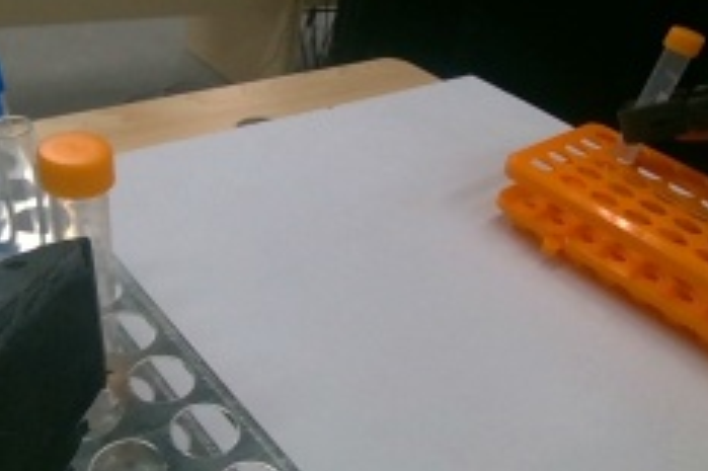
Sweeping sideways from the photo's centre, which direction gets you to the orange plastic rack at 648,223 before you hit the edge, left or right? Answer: right
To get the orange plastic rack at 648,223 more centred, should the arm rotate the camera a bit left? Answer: no
